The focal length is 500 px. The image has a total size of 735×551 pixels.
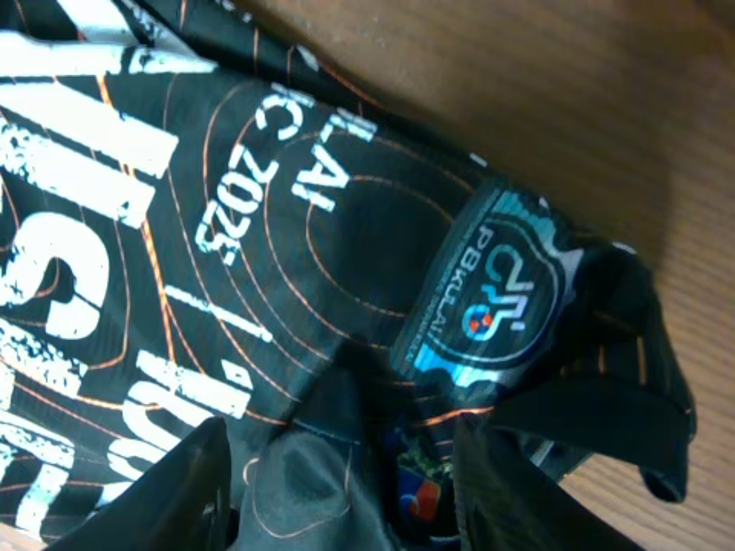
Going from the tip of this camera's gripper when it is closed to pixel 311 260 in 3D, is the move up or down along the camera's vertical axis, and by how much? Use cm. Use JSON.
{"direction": "up", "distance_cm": 3.8}

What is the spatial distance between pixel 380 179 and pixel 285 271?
3.4 cm

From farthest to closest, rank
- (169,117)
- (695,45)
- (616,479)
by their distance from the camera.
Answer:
(616,479), (695,45), (169,117)

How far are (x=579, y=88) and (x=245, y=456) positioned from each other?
14.5 cm

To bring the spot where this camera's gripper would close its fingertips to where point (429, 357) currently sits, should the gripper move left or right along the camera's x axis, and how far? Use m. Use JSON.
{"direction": "right", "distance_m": 0.022}

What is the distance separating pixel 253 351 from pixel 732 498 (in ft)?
0.59

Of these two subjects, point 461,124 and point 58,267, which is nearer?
point 58,267

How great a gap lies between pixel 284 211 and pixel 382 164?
28mm

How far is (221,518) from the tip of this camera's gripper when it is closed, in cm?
2.3

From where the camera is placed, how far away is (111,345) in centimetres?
13.7

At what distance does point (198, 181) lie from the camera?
0.13 metres

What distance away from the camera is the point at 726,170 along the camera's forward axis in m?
0.15

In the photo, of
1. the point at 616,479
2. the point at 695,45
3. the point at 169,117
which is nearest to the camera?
the point at 169,117

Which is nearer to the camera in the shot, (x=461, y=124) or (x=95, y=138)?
(x=95, y=138)

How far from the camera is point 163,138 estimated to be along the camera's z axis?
0.409ft

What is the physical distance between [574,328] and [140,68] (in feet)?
0.42

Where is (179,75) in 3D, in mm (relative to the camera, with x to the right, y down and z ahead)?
(-48, -51, 122)

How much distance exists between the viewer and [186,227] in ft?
0.42

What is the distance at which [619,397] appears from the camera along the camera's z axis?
0.11 meters

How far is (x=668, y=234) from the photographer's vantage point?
0.16 meters

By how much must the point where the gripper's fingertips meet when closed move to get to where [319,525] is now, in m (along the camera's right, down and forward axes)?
(-0.007, 0.031, 0.035)

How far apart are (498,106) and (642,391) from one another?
88 millimetres

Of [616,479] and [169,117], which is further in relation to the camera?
[616,479]

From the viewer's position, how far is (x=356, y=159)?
0.12m

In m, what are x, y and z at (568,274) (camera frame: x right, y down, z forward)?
(0.050, 0.000, 0.126)

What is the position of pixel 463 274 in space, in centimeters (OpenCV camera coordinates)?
(2.4, 0.0, 12.9)

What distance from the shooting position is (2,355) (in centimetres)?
13.9
